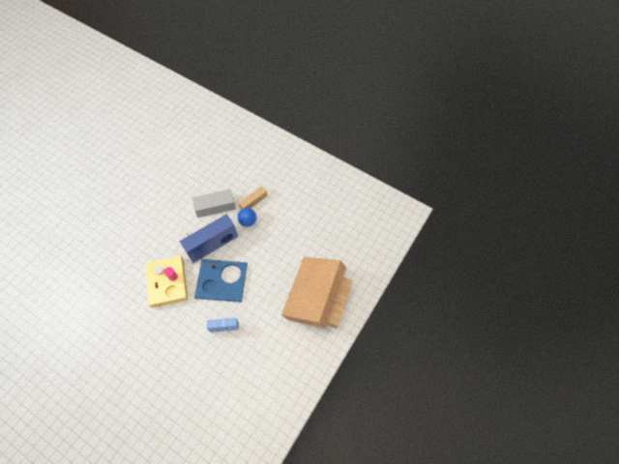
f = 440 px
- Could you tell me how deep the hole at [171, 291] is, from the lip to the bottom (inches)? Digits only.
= 0.4
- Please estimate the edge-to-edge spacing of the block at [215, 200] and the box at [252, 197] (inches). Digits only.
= 0.4
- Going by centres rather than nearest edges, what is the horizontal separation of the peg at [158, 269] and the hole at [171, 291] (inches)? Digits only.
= 2.1
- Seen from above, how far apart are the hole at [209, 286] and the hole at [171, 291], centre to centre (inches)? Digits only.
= 2.9
